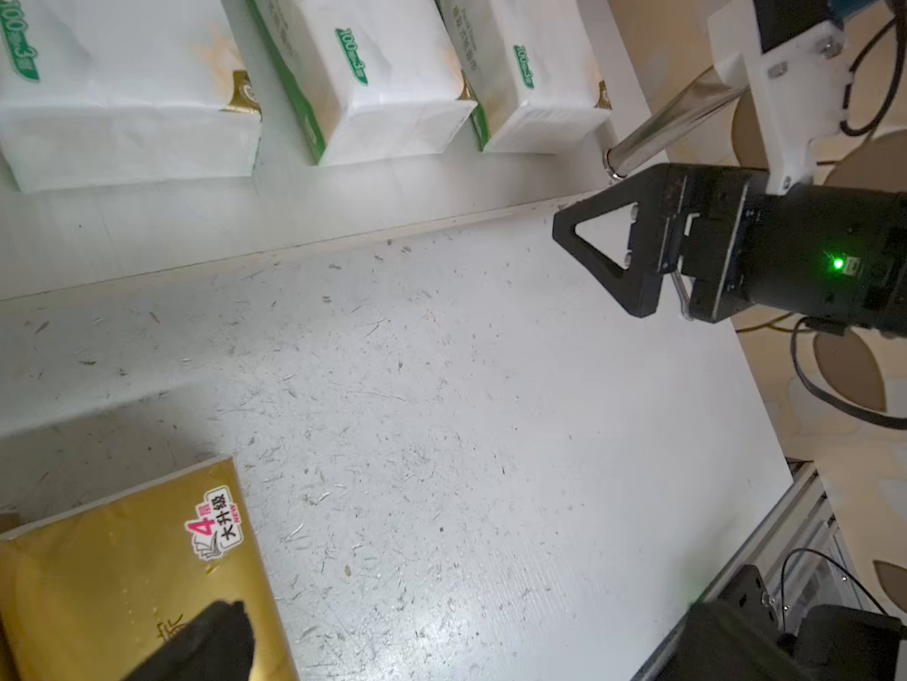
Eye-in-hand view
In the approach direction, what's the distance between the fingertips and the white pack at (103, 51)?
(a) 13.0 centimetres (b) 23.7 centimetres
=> (a)
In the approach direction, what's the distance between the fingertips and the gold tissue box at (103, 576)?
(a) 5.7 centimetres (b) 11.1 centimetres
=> (a)
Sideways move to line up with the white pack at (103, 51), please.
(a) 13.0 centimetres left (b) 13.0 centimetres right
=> (a)
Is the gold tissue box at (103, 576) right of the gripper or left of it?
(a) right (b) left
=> (b)
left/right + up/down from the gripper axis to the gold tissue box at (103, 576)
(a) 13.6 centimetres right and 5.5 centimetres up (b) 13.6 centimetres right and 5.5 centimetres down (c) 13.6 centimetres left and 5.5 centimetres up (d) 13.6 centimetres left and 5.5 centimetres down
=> (d)
